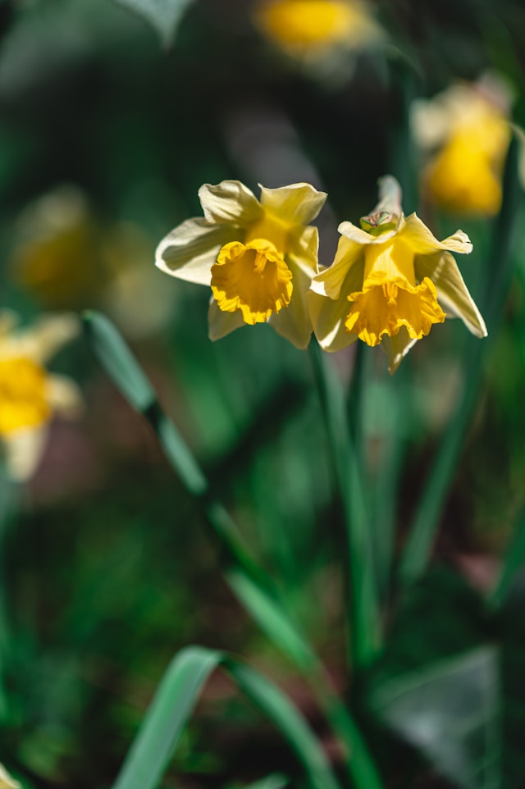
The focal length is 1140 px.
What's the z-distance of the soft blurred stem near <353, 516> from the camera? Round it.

0.43m.

